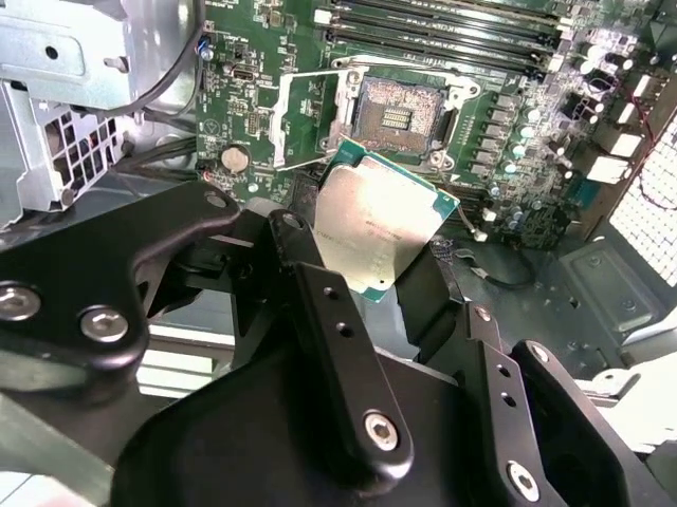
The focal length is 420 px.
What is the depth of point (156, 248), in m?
0.082
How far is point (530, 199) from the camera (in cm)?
33.5
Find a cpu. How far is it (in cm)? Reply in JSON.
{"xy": [383, 233], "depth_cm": 14.6}
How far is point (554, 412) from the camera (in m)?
0.100
